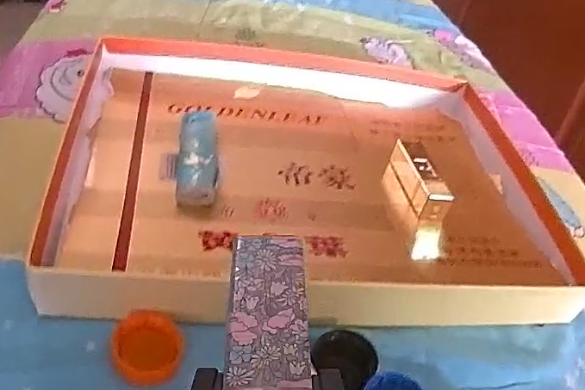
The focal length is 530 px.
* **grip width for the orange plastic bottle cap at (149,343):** 1.2 in
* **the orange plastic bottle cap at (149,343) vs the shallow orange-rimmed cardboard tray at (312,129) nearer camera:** the orange plastic bottle cap
